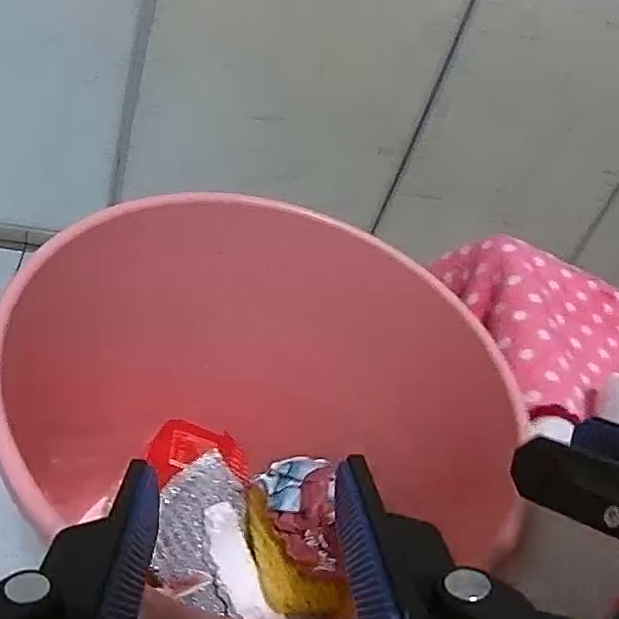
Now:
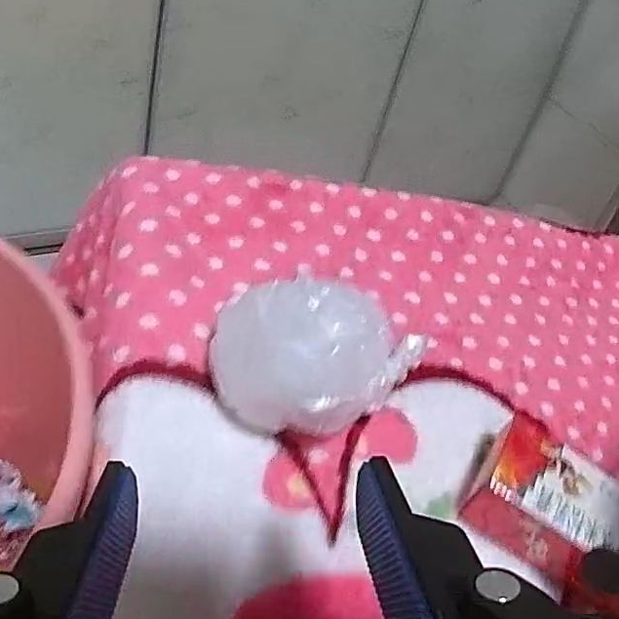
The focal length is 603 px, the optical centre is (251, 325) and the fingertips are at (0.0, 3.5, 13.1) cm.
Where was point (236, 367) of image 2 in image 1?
out of view
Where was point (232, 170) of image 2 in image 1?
[576, 270]
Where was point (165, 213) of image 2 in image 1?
[542, 292]
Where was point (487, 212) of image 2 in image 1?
out of view
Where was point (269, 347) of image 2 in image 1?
out of view
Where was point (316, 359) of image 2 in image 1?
out of view
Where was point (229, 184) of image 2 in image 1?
[577, 282]
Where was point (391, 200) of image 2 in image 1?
out of view
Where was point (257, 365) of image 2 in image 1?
out of view
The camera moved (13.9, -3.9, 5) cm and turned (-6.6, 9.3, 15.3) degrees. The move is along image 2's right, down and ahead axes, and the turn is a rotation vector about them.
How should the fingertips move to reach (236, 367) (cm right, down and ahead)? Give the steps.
Same point in image 1: out of view, so can't triangulate
Depth ≈ 19.5 cm
Right of the camera = (x - centre x) · depth / focal length = (236 - 251) · 19.5 / 603 = -0.5 cm
Down from the camera = (y - centre y) · depth / focal length = (367 - 325) · 19.5 / 603 = 1.4 cm
From the fingertips = (right, down, depth) - fingertips = (-0.5, 1.4, 19.5) - (0.0, 3.5, 13.1) = (-0.5, -2.1, 6.4) cm
Would the fingertips close on that exact spot? no
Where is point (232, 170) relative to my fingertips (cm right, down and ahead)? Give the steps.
Same point in image 1: (576, 270)
Lens distortion: too large to triangulate
Depth ≈ 31.0 cm
Right of the camera ≈ -1.0 cm
Down from the camera ≈ -8.2 cm
From the fingertips = (right, down, depth) - fingertips = (-1.0, -8.2, 31.0) - (0.0, 3.5, 13.1) = (-1.0, -11.7, 17.9) cm
Would the fingertips close on that exact spot? no
